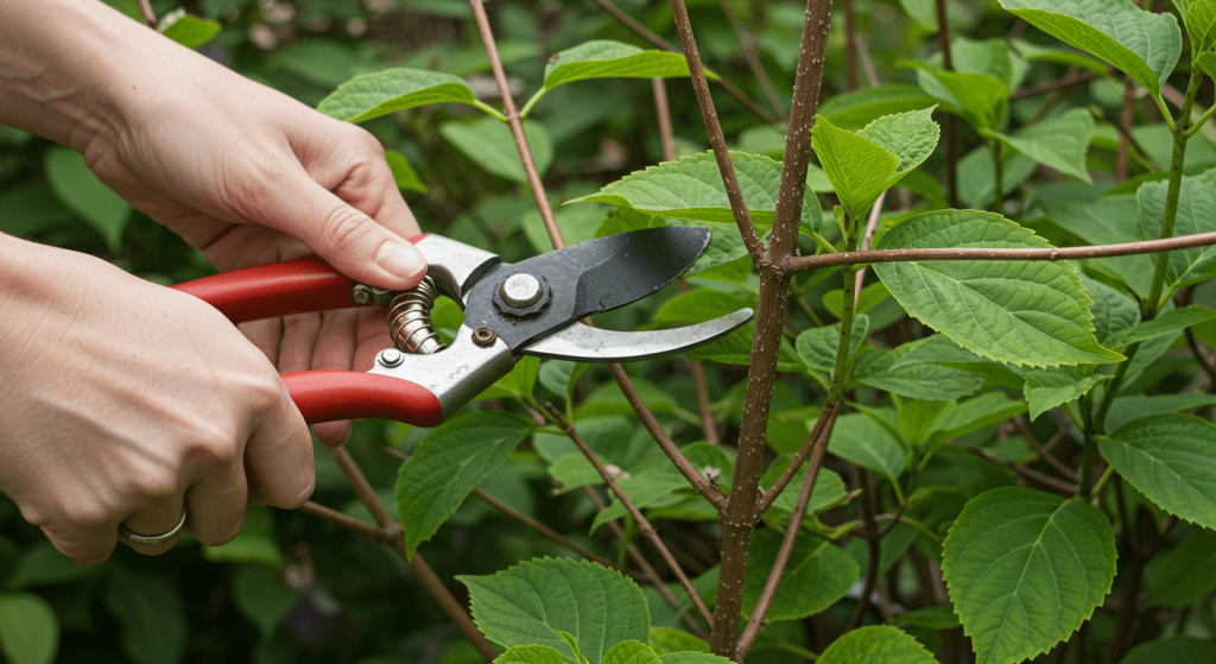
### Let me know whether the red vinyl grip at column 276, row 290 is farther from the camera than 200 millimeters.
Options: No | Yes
Yes

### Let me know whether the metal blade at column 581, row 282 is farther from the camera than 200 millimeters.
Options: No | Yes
Yes

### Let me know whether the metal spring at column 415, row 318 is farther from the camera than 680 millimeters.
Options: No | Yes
No

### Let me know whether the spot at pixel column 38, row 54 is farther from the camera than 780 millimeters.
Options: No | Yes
No

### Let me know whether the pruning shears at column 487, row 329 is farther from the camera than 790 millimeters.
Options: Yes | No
No

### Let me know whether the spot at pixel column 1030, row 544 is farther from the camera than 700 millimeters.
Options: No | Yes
No

